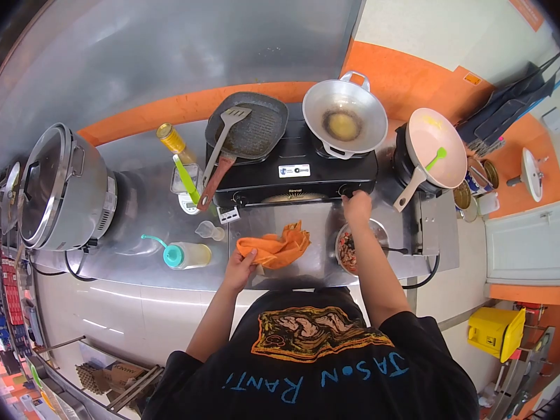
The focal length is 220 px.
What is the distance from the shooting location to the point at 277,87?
851mm

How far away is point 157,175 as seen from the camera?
32.15 inches

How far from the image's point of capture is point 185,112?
37.95 inches

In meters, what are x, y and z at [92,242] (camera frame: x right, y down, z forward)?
(-0.817, 0.130, 0.668)

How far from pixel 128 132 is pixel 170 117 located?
30.2 cm

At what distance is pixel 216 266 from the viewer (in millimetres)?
726

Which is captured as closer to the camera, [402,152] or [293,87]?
[402,152]

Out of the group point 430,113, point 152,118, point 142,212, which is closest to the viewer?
point 430,113

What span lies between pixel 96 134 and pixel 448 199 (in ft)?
6.242

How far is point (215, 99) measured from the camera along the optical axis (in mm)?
908

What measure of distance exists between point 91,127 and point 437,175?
70.86 inches

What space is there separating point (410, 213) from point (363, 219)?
1.280ft

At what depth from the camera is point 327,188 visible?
0.734 metres

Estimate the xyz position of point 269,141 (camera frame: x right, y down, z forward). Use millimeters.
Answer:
(-34, -214, 657)

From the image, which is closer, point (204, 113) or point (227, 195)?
point (227, 195)

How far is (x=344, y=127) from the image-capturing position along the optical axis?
0.678 metres

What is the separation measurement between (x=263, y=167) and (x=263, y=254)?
290mm

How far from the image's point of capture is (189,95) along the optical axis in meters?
0.864

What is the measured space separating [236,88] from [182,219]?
2.036 feet

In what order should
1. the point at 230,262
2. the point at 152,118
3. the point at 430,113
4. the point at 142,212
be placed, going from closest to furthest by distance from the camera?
1. the point at 230,262
2. the point at 430,113
3. the point at 142,212
4. the point at 152,118

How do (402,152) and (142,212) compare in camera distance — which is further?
(142,212)

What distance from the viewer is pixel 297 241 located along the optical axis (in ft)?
2.279

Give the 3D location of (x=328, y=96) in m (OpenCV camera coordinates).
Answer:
(0.161, -0.379, 0.634)
